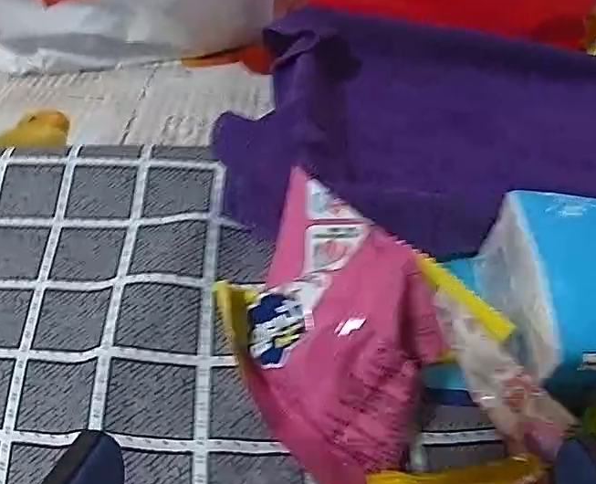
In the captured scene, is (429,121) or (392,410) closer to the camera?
(392,410)

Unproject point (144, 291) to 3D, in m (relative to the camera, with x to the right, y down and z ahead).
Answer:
(-0.070, 0.022, 0.250)

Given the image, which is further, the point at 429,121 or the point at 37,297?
the point at 429,121

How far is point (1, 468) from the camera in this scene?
0.190 metres

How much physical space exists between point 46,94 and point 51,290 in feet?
0.628

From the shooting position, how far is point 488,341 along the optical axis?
0.179m

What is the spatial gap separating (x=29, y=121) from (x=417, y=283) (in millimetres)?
291

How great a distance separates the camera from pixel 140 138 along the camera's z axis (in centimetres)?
33.7

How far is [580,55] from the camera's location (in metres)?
0.394

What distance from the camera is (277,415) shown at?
189 mm

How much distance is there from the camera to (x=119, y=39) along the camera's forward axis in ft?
1.250

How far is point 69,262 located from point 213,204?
79 mm

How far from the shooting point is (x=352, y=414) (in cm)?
18.5

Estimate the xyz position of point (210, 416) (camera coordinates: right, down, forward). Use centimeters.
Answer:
(-3.5, 6.9, 21.4)

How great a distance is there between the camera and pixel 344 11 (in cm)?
39.4

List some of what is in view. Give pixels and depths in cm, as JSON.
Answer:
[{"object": "purple cloth", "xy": [486, 123], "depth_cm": 36.4}, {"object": "large pink bag", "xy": [340, 379], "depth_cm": 18.0}]

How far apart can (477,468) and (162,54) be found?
361 millimetres

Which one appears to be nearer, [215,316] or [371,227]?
[371,227]
